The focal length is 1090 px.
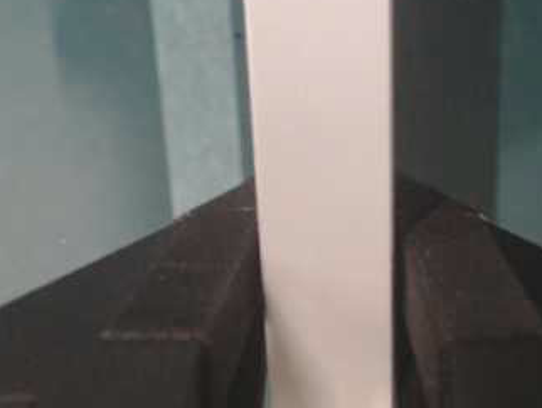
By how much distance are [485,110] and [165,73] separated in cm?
4.8

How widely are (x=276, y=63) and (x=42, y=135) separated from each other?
0.225 feet

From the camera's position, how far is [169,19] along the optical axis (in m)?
0.155

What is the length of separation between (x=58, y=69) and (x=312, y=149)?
2.44 inches

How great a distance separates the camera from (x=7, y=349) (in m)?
0.089

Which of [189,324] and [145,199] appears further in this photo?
[145,199]

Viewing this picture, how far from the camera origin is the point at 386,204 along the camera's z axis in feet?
0.380

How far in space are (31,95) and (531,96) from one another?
7.5 centimetres

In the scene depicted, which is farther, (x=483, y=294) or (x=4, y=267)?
(x=4, y=267)

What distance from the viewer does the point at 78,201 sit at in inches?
6.90

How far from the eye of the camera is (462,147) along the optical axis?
16.5cm

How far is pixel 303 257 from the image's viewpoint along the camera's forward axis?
0.392ft

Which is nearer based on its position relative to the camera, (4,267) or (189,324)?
(189,324)

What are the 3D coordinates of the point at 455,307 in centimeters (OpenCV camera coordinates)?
(1.6, 0.9, 9.7)

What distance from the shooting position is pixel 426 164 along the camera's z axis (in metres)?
0.167

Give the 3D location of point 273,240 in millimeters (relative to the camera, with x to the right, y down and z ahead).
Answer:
(0, 4, 119)

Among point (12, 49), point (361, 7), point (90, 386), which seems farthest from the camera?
point (12, 49)

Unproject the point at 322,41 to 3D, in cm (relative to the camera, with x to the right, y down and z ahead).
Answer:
(0.5, -1.6, 10.9)

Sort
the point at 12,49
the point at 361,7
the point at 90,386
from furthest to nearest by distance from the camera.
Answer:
the point at 12,49
the point at 361,7
the point at 90,386

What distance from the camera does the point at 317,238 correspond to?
0.389 feet

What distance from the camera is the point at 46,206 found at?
17.6cm

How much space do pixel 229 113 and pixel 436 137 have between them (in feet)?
0.103
